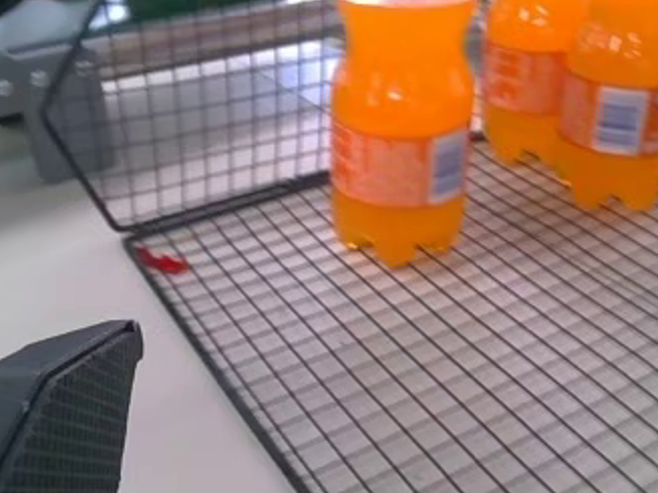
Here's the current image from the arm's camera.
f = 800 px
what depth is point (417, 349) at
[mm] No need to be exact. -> 312 mm from the camera.
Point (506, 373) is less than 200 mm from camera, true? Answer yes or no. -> No.
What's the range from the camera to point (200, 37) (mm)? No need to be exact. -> That's 457 mm.
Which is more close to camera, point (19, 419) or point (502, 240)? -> I'd say point (19, 419).
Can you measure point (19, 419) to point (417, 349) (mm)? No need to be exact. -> Roughly 252 mm in a straight line.
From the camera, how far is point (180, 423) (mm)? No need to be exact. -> 280 mm or so.
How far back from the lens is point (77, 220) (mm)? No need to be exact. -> Around 406 mm.
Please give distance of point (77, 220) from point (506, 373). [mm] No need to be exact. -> Best guess: 231 mm.
